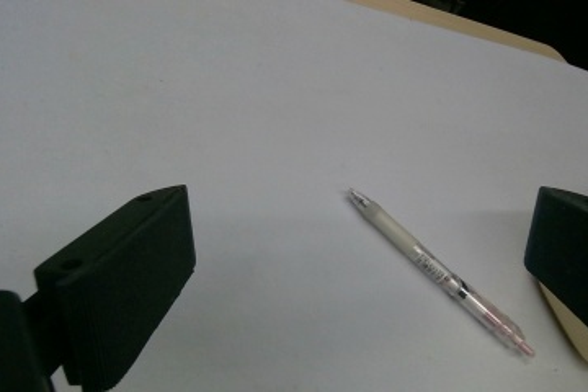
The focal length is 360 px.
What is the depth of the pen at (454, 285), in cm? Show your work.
Physical size ~ 14.9 cm
Edge pixels: (348, 194), (533, 353)
Size in pixels = sqrt((533 - 348)**2 + (353 - 194)**2) = 244 px
Distance from the camera = focal length * physical size / size in pixels = 360 * 14.9 / 244 = 22.0 cm
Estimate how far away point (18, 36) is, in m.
0.203
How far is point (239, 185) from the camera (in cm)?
20.6
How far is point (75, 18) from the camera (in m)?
0.226
